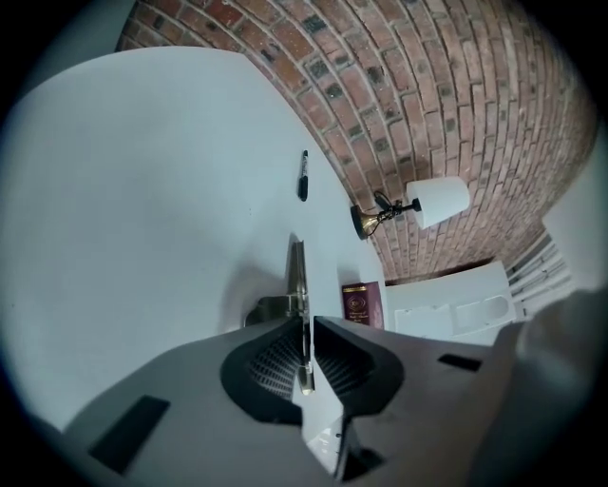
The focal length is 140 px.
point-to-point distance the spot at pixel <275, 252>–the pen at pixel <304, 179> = 13.3 centimeters.
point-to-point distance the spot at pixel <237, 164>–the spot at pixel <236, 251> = 8.6 centimeters.
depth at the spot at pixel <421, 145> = 31.2 centimeters.
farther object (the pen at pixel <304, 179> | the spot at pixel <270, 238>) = The pen at pixel <304, 179>.
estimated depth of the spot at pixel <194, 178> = 8.4 centimeters.
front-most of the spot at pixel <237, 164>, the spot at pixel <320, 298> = The spot at pixel <237, 164>.
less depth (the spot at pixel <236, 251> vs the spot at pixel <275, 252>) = The spot at pixel <236, 251>.
